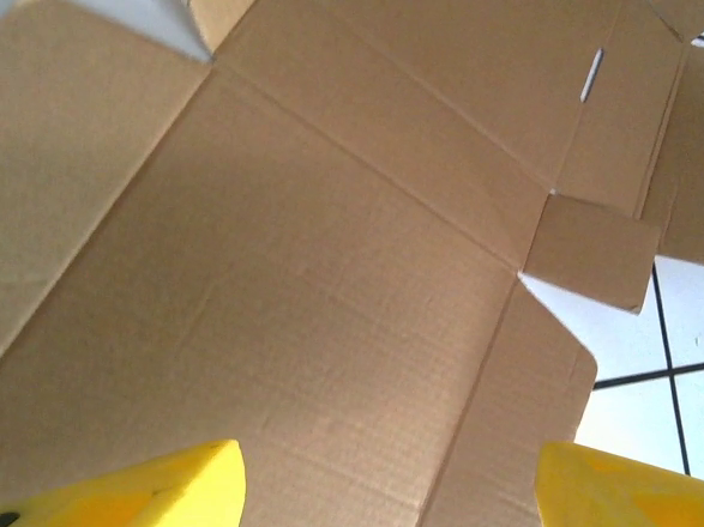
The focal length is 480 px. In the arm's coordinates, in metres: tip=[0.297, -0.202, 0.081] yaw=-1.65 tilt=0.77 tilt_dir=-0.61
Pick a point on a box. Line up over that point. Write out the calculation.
Box: at (268, 244)
Going straight down, the gripper lands at: (290, 428)
Gap right in the picture ≈ -0.010 m
Gap up in the picture ≈ 0.062 m
Picture right, in the arm's axes = (cos(yaw), sin(yaw)) = (cos(-1.65), sin(-1.65)) = (-0.079, -0.997)
Picture up, in the arm's axes = (-sin(yaw), cos(yaw)) = (0.997, -0.079)
Move = gap right * picture right + gap up * picture up = -0.010 * (-0.079, -0.997) + 0.062 * (0.997, -0.079) = (0.063, 0.005) m
Target = tip + move = (0.297, -0.202) + (0.063, 0.005) = (0.360, -0.197) m
Length of the move = sqrt(0.063^2 + 0.005^2) = 0.063 m
Lined up before moving (within 0.02 m)? 0.063 >= 0.02, so no
